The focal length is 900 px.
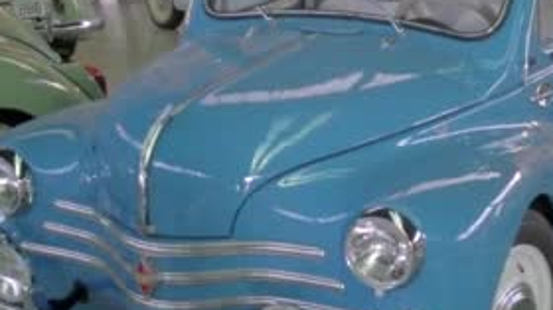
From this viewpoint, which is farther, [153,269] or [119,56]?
[119,56]

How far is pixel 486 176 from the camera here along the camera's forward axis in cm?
226

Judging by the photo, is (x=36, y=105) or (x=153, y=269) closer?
(x=153, y=269)

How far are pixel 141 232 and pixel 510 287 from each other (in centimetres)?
99

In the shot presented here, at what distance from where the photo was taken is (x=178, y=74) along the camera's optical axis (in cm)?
280

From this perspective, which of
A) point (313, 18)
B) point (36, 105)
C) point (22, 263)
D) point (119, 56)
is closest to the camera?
point (22, 263)

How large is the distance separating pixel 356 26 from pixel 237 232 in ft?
3.35

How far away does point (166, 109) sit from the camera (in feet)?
8.24

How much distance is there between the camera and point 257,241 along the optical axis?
7.33ft

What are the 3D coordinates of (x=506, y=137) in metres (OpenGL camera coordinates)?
(0.66, 0.05, -2.54)

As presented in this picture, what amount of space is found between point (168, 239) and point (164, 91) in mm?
508

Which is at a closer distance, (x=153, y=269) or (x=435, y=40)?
(x=153, y=269)

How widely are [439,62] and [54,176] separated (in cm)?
118

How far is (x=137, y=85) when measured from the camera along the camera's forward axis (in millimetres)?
2793

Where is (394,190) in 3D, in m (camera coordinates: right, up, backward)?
(0.29, -0.09, -2.17)

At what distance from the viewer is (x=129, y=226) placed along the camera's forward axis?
2425 millimetres

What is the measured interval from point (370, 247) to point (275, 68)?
2.70ft

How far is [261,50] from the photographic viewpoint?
9.53 ft

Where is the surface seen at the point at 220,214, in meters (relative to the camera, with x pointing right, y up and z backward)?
(-0.14, -0.15, -2.28)

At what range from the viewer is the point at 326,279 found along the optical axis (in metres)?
2.15

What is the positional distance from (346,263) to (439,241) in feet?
0.75

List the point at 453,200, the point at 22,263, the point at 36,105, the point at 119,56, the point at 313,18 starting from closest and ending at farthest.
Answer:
1. the point at 453,200
2. the point at 22,263
3. the point at 313,18
4. the point at 36,105
5. the point at 119,56

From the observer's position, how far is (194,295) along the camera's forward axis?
232 cm
